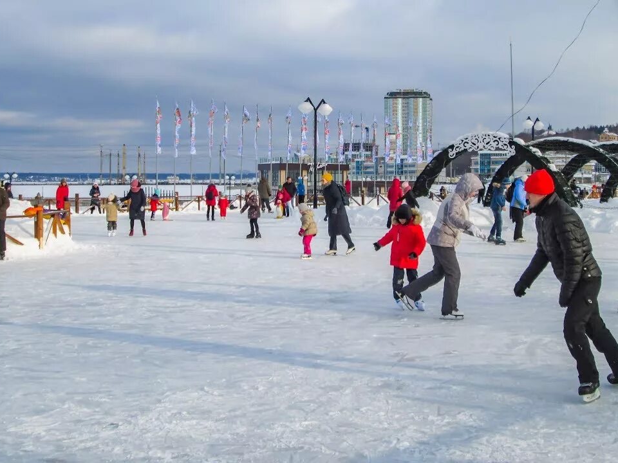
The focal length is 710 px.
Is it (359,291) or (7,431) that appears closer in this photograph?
(7,431)

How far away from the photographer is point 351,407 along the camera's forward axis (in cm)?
395

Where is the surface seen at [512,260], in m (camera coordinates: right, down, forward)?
(3.26, 0.46, 11.39)

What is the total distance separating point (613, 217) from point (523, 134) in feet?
137

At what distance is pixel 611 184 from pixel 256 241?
17.6 metres

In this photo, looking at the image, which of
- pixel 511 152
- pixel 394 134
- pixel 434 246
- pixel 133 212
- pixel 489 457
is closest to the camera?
pixel 489 457

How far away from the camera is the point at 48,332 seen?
6.13 meters

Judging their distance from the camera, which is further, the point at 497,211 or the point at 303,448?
the point at 497,211

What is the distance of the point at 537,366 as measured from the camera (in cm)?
479

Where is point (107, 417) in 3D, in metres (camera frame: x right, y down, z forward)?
(-1.09, 1.01, 3.81)

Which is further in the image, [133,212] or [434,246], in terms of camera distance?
[133,212]

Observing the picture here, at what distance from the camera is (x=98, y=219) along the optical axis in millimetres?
25865

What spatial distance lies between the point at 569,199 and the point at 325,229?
24.6 feet

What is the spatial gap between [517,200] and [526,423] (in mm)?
10702

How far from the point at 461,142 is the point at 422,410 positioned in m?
21.4

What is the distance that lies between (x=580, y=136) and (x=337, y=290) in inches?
2227

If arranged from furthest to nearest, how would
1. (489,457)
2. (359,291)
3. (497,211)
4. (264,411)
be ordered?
(497,211) → (359,291) → (264,411) → (489,457)

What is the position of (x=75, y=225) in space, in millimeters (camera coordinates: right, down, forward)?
(-7411, -194, 22322)

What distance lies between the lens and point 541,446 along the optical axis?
3.32 metres

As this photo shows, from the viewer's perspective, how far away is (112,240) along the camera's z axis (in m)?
16.4

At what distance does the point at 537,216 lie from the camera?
399 centimetres

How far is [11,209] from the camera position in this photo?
16.6 metres

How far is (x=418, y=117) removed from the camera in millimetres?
72723
